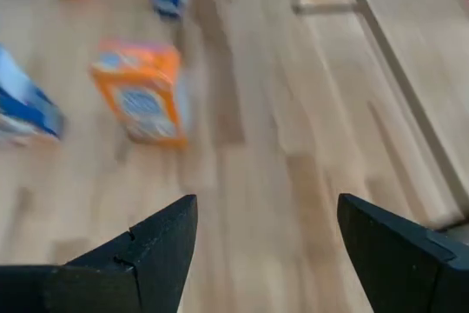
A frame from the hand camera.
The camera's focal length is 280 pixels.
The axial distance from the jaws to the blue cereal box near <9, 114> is 7.4 inches.
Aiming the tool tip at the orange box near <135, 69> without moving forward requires 4.2 inches left and 1.6 inches up.
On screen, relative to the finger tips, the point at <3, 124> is higher.
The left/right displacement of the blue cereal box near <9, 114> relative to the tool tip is 10.0 inches left.
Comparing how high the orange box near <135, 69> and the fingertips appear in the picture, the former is higher.
